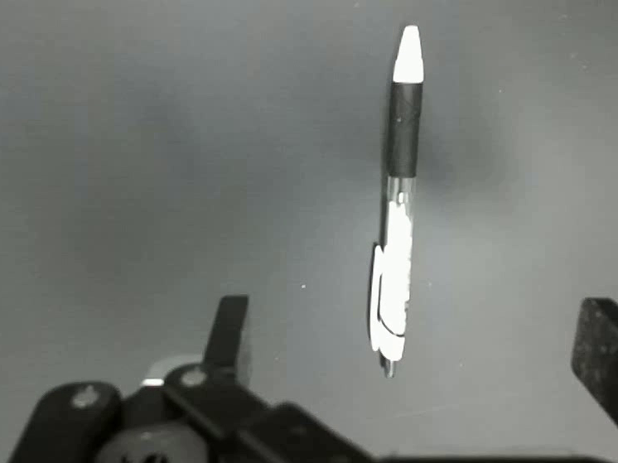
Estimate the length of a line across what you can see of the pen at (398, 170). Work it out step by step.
True size ≈ 14.0 cm
Edges: (384, 371), (409, 25)
Apparent size = √((409 - 384)² + (371 - 25)²) = 347 px
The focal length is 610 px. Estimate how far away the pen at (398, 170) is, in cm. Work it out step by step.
Depth = focal length × true size / apparent size = 610 × 14.0 / 347 = 24.6 cm
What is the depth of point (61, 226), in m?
0.245
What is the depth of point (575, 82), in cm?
22.8
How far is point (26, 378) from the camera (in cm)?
26.5
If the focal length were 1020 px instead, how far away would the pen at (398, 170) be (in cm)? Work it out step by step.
Depth = focal length × true size / apparent size = 1020 × 14.0 / 347 = 41.2 cm
